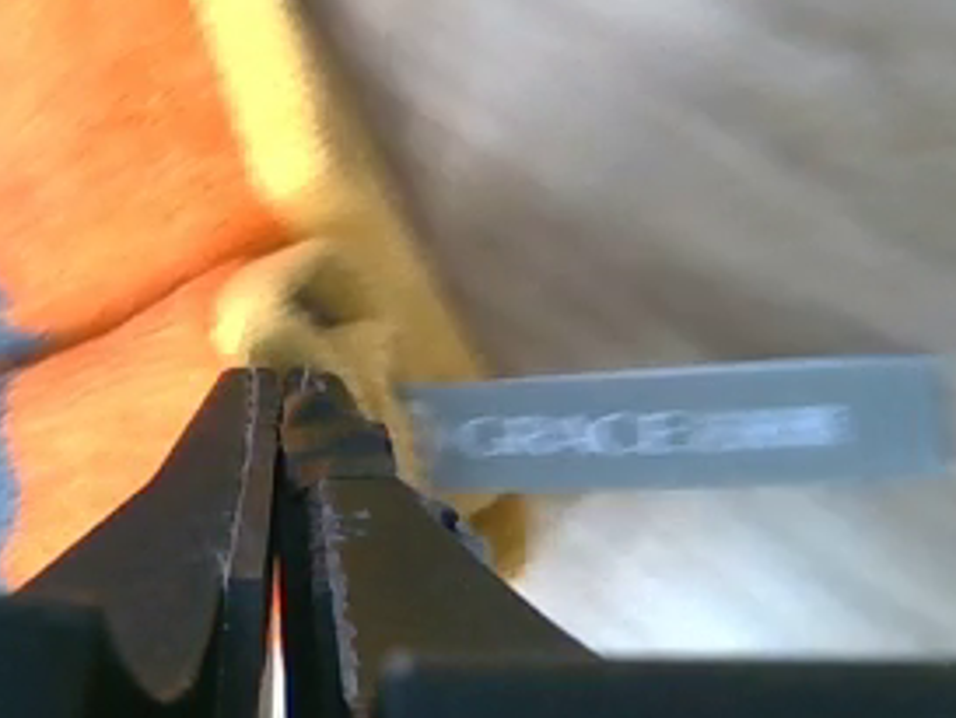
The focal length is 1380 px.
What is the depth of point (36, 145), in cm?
18.4
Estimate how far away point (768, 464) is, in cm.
13.8
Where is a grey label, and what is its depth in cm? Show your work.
Location: (796, 418)
Endpoints: (428, 443), (942, 413)
Size in pixels = √((942 - 428)² + (443 - 413)²) = 515 px
Real size ≈ 5.4 cm
Depth = focal length · real size / size in pixels = 1380 · 5.4 / 515 = 14.5 cm
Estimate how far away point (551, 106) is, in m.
0.14
